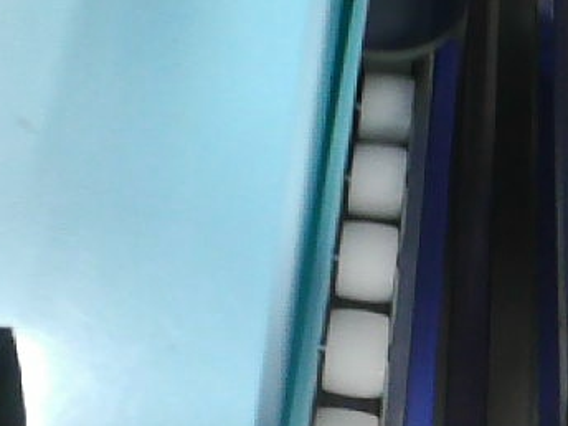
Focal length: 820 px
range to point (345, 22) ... 20.7 cm
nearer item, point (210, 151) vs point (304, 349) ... Point (304, 349)
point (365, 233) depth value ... 31.7 cm
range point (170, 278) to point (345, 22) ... 9.0 cm
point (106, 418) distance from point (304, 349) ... 7.3 cm
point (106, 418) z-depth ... 23.4 cm
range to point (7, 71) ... 25.1 cm
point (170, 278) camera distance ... 24.0 cm
